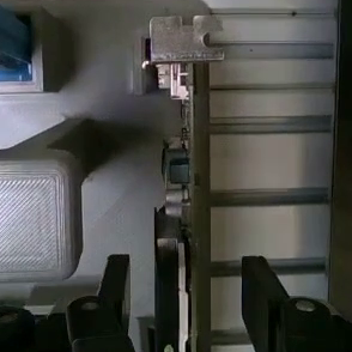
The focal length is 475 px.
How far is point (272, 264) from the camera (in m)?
0.26
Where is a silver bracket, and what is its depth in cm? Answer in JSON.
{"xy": [183, 41], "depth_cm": 12.4}
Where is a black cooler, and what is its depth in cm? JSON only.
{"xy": [168, 336], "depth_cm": 17.8}
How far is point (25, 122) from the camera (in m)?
0.24
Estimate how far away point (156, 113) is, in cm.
24.4
